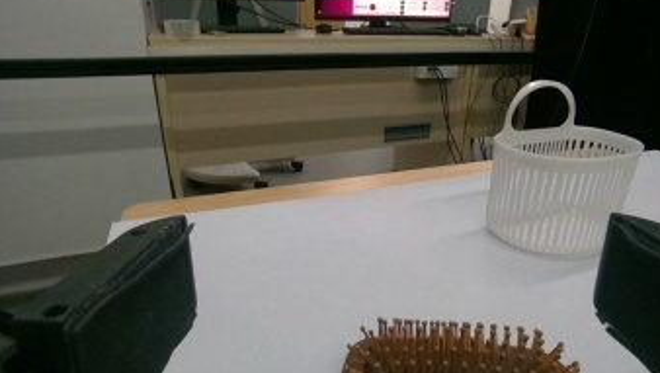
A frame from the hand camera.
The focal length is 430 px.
Query: How long would a straight line from the point at (448, 161) to the point at (368, 106) be? Report lengths in cm. Reply in plain English.
Result: My estimate is 48 centimeters.
Query: What's the z-distance of the basket at (561, 176) from the camera? Report lengths in cm. Reply in plain English.
Result: Its depth is about 34 centimeters.
Query: How far does the point at (176, 122) lie from the point of view of this shot? Report lengths in cm. Reply in plain English.
Result: Looks like 143 centimeters.
Query: distance camera the point at (368, 106)
Report lengths in cm. Reply in plain English.
Result: Roughly 163 centimeters.
